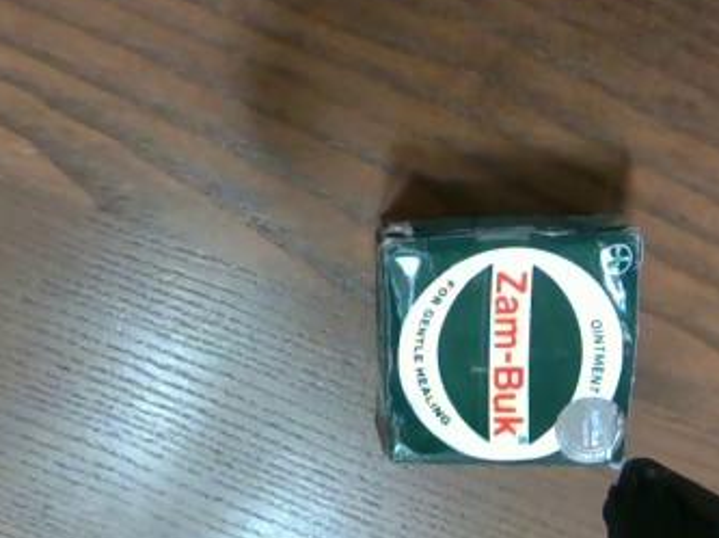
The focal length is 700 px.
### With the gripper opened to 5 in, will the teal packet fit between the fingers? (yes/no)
Yes

